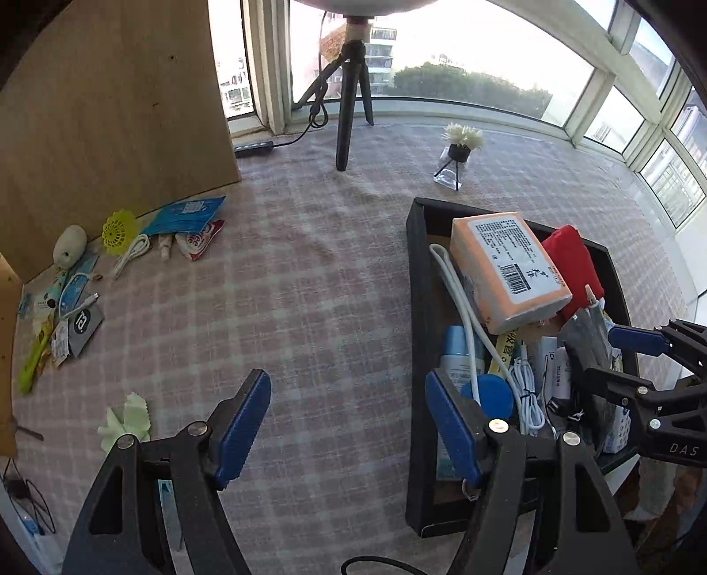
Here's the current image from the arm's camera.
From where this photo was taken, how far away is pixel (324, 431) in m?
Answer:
about 0.224 m
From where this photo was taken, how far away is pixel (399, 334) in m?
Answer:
about 0.265 m
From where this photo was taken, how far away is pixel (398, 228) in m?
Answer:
about 0.319 m
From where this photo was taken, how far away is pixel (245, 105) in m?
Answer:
about 0.384 m
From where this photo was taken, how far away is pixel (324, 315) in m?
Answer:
about 0.268 m
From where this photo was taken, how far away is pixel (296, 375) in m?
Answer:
about 0.243 m
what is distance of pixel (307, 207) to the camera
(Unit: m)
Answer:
about 0.324 m
